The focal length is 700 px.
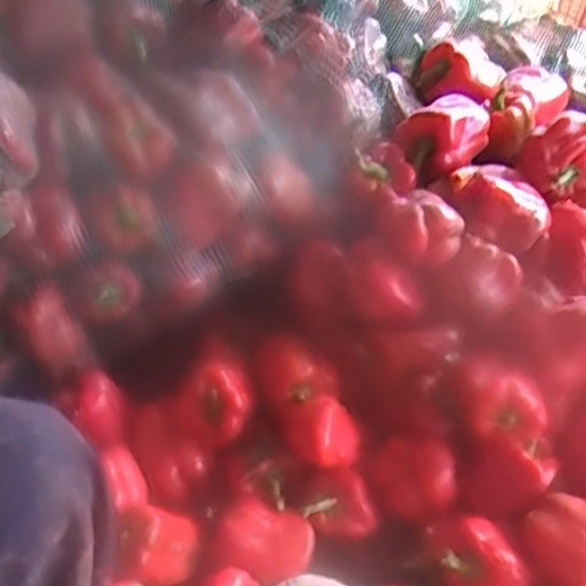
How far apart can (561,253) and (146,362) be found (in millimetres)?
554

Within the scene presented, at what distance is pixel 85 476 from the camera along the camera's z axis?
356 millimetres

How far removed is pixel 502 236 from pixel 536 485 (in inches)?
11.45

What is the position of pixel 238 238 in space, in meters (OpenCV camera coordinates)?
(-0.072, -0.073, 0.931)

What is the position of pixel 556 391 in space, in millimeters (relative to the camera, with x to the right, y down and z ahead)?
(285, 106, 758)

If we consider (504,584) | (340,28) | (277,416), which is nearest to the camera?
(504,584)

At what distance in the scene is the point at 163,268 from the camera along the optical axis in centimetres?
91.5

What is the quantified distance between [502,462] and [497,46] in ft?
3.79

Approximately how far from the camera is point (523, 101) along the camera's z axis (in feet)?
3.24

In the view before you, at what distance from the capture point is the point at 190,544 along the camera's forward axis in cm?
75.5

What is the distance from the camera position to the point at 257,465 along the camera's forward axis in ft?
2.63

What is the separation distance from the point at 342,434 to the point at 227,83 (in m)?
0.49

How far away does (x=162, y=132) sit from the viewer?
89.0 centimetres

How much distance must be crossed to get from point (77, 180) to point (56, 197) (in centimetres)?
3.4

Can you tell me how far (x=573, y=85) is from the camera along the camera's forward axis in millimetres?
1477

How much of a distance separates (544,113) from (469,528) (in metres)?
0.64

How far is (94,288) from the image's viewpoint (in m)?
0.90

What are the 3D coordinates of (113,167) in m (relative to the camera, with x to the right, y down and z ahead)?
(-0.218, -0.152, 0.851)

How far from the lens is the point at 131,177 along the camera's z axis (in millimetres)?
866

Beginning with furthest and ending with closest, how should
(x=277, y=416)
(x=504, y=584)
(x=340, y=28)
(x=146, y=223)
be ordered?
(x=340, y=28)
(x=146, y=223)
(x=277, y=416)
(x=504, y=584)

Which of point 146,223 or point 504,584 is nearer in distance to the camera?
point 504,584

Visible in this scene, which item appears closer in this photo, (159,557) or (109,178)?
(159,557)

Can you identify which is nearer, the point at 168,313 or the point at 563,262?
the point at 563,262
